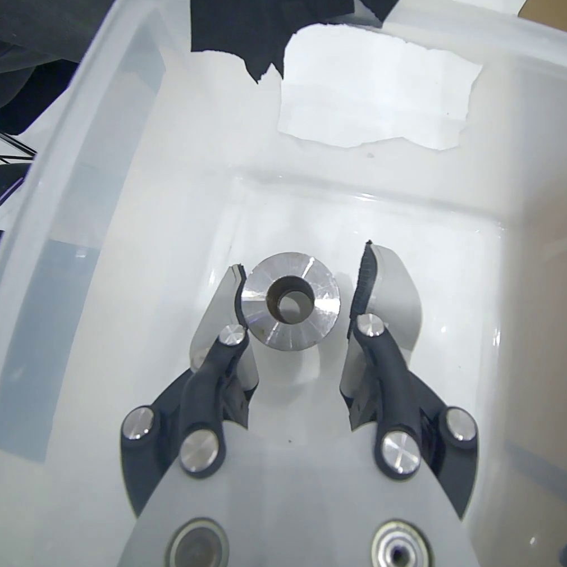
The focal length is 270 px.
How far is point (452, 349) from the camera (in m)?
0.149
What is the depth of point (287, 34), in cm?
8.5
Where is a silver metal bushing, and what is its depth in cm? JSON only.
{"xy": [278, 284], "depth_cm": 10.7}
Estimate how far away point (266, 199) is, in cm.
16.6
